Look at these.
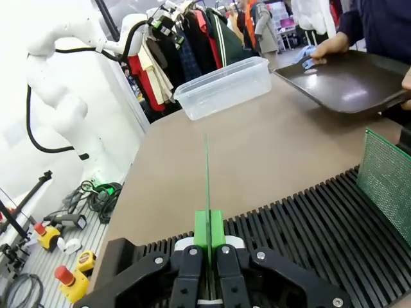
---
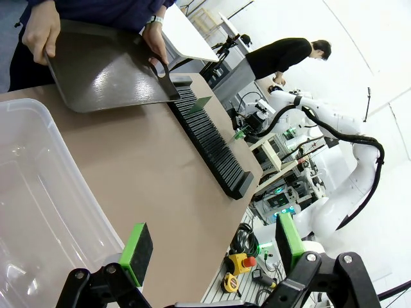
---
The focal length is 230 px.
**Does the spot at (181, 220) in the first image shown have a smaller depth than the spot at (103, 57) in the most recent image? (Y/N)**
Y.

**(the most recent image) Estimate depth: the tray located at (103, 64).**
Roughly 49.8 centimeters.

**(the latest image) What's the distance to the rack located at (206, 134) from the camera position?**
Roughly 84.5 centimeters.

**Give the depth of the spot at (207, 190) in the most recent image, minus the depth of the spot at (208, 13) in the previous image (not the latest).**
-92.0 centimeters.

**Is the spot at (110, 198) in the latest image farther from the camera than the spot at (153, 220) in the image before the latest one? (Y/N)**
Y.

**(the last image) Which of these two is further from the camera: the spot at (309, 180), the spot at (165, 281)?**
The spot at (309, 180).

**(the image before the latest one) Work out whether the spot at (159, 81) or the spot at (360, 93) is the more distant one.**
The spot at (159, 81).

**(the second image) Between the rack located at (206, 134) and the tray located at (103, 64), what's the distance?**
Roughly 45.2 centimeters.

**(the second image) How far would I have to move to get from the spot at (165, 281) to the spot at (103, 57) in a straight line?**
Roughly 54.1 centimeters.

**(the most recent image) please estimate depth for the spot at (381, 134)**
Roughly 294.2 centimeters.

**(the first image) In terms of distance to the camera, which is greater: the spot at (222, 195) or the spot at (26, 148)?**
The spot at (26, 148).

